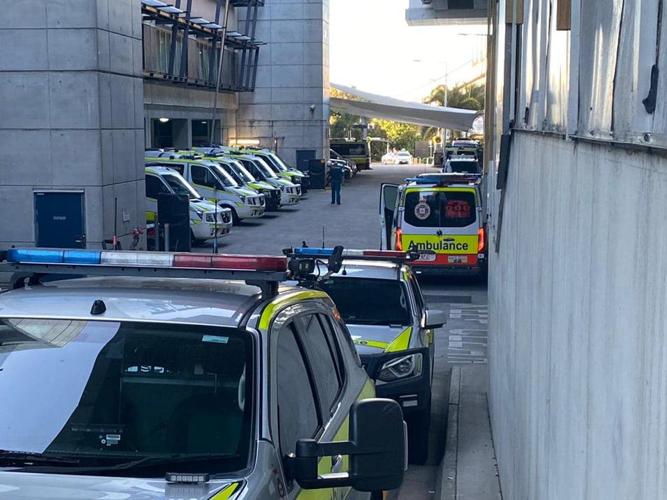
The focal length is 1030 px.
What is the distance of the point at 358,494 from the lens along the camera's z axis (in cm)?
509

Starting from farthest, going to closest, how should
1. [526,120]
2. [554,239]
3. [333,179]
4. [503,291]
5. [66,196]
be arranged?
[333,179], [66,196], [503,291], [526,120], [554,239]

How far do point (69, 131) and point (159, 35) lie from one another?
19.3 metres

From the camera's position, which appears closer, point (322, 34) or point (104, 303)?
point (104, 303)

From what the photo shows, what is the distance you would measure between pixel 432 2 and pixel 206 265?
26618 mm

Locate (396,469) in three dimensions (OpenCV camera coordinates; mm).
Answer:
(223, 780, 3675)

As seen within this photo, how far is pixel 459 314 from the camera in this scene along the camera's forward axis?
17.5 meters

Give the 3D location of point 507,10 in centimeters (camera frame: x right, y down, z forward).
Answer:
(159, -220, 951)

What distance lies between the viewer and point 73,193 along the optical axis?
756 inches

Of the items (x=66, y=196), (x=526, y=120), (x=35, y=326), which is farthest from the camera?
(x=66, y=196)

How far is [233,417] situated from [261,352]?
0.92 ft

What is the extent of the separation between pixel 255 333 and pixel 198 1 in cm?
4516

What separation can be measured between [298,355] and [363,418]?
85cm

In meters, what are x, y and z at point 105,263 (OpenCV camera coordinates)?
(-1.00, 0.06, 4.49)

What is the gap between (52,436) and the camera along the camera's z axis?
12.1 ft

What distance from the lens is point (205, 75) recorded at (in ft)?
148

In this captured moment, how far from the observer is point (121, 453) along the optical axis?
368 centimetres

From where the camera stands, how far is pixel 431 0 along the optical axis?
94.9 feet

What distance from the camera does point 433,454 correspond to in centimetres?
970

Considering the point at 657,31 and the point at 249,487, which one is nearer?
the point at 657,31

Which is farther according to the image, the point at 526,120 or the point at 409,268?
the point at 409,268

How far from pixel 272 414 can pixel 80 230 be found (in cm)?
1606

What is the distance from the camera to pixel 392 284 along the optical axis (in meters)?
10.5
